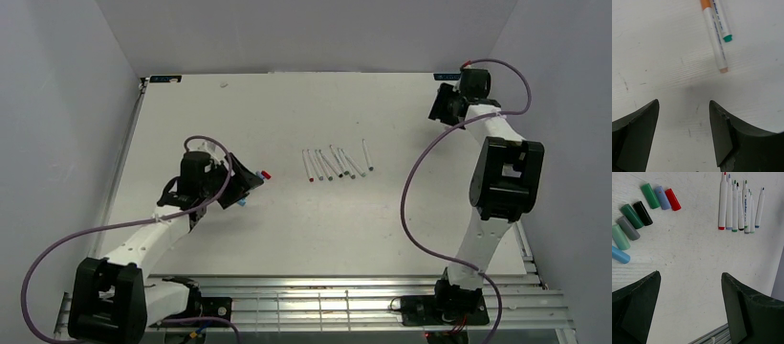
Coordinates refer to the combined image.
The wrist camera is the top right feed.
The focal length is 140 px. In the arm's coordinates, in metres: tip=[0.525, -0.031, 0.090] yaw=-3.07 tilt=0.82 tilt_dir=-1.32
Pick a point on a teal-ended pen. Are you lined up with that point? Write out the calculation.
Teal-ended pen: at (720, 16)
Where the gripper would land if lowered vertically: (694, 94)
Gap right in the image ≈ 0.036 m
Gap up in the image ≈ 0.113 m
Image right, in the arm's axes = (cos(yaw), sin(yaw)) = (cos(-3.07), sin(-3.07)) = (-0.997, -0.072)
Image up, in the arm's axes = (-sin(yaw), cos(yaw)) = (0.072, -0.997)
Move = gap right × image right + gap up × image up = 0.036 × (-0.997, -0.072) + 0.113 × (0.072, -0.997) = (-0.028, -0.115) m
Target = tip + move = (0.525, -0.031) + (-0.028, -0.115) = (0.497, -0.146) m
Distance to move = √((-0.028)² + (-0.115)²) = 0.118 m
Lined up (within 0.02 m)? 0.118 ≥ 0.02, so no
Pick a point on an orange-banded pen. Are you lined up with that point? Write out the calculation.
Orange-banded pen: at (716, 46)
Where the gripper would land if lowered vertically: (694, 94)
Gap right in the image ≈ 0.032 m
Gap up in the image ≈ 0.072 m
Image right, in the arm's axes = (cos(yaw), sin(yaw)) = (cos(-3.07), sin(-3.07)) = (-0.997, -0.072)
Image up, in the arm's axes = (-sin(yaw), cos(yaw)) = (0.072, -0.997)
Move = gap right × image right + gap up × image up = 0.032 × (-0.997, -0.072) + 0.072 × (0.072, -0.997) = (-0.027, -0.074) m
Target = tip + move = (0.525, -0.031) + (-0.027, -0.074) = (0.498, -0.105) m
Distance to move = √((-0.027)² + (-0.074)²) = 0.079 m
Lined up (within 0.02 m)? 0.079 ≥ 0.02, so no
